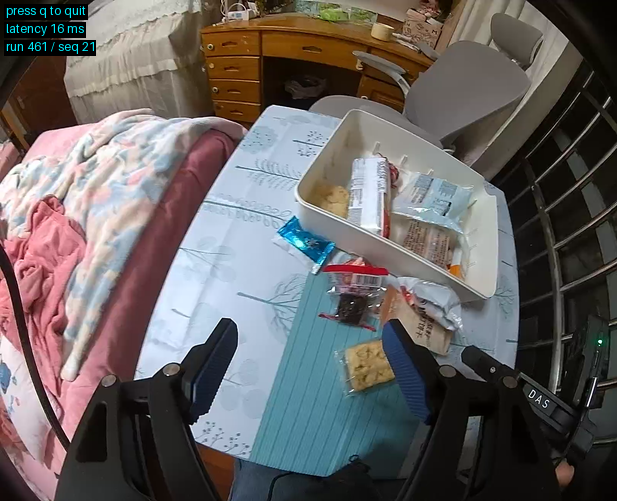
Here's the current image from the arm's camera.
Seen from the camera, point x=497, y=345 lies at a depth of 12.3 inches.
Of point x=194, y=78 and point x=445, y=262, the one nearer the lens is point x=445, y=262.
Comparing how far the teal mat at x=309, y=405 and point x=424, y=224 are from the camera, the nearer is the teal mat at x=309, y=405.
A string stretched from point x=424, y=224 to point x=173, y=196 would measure 22.0 inches.
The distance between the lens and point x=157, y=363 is 10.5 inches.
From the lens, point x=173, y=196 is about 20.4 inches away.
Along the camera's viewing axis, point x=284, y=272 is 12.9 inches out.
